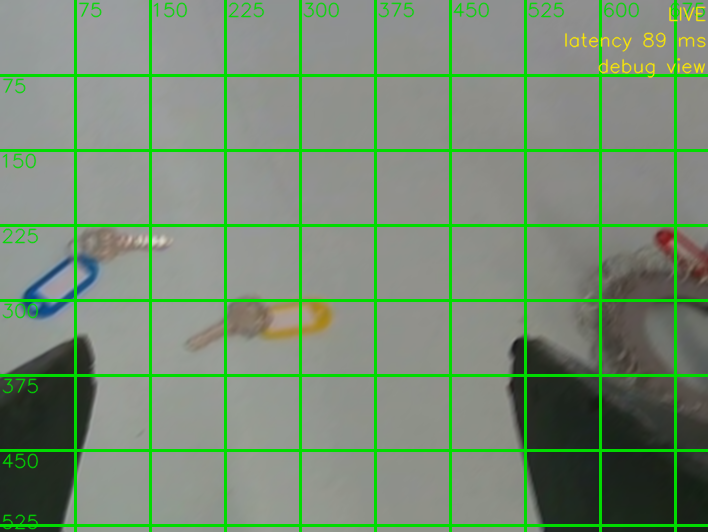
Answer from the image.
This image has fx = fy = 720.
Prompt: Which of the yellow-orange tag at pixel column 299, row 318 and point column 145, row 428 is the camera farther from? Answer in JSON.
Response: {"estimate": "yellow-orange tag at pixel column 299, row 318"}

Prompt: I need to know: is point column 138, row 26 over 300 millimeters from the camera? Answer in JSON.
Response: {"estimate": true}

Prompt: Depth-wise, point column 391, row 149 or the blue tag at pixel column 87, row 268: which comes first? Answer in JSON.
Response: {"estimate": "blue tag at pixel column 87, row 268"}

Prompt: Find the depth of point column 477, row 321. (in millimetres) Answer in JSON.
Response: {"estimate_mm": 473}

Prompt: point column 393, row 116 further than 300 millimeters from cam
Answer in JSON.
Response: {"estimate": true}

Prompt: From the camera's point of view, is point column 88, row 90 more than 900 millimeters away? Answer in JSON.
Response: {"estimate": false}

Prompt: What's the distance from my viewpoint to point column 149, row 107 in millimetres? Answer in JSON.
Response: {"estimate_mm": 508}

